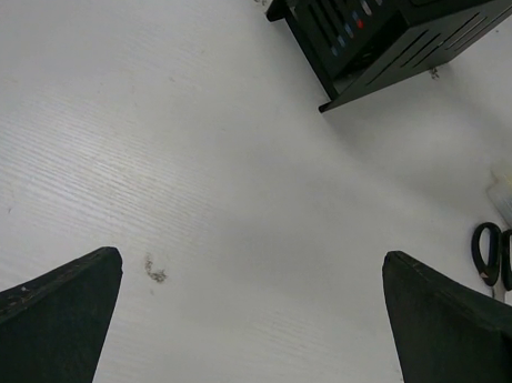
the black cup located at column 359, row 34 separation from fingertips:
24.7 centimetres
